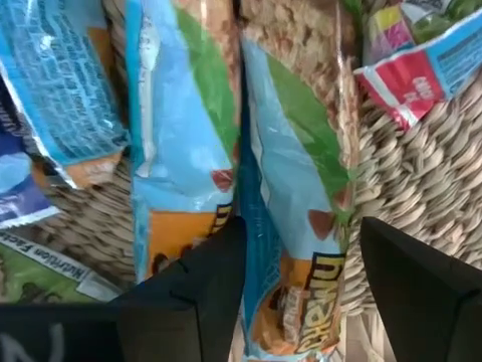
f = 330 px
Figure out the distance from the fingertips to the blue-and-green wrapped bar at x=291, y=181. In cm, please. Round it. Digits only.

3

